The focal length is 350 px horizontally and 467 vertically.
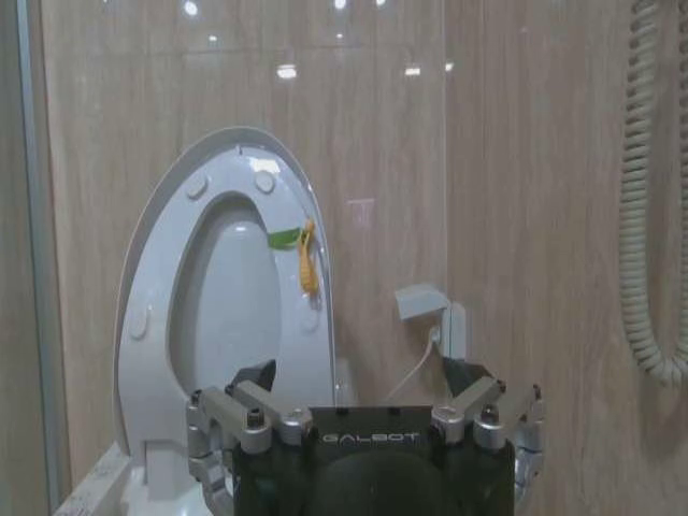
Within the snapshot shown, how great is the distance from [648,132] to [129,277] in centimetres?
73.3

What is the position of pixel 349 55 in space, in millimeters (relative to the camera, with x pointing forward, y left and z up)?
(918, -8, 415)

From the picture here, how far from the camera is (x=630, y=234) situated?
293 millimetres

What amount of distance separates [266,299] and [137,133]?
58.9 cm

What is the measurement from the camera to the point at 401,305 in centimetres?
83.4

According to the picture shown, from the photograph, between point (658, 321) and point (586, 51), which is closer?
point (658, 321)

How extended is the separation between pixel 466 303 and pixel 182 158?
0.66 m

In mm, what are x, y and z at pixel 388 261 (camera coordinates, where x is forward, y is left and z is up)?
(959, -115, 3)

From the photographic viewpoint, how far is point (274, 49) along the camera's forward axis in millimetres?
917

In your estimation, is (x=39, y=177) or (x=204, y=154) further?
(x=39, y=177)

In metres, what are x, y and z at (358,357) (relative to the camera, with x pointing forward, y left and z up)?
(0.970, -0.032, -0.199)

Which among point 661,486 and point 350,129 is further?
point 350,129

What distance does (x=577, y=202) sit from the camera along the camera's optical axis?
0.42 metres

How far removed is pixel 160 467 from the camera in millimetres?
628

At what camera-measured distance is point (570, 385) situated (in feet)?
1.42

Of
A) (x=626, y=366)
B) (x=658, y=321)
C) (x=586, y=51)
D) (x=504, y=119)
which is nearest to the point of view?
(x=658, y=321)

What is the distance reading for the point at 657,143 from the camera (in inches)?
11.30

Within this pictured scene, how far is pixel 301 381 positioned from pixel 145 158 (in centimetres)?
69.2

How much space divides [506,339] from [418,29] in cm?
65.2

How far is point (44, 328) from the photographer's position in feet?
3.06

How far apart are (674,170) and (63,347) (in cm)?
129.4

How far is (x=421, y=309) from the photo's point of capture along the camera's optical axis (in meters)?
0.83

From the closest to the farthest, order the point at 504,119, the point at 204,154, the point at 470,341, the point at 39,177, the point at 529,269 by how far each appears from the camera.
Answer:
the point at 529,269, the point at 504,119, the point at 204,154, the point at 470,341, the point at 39,177
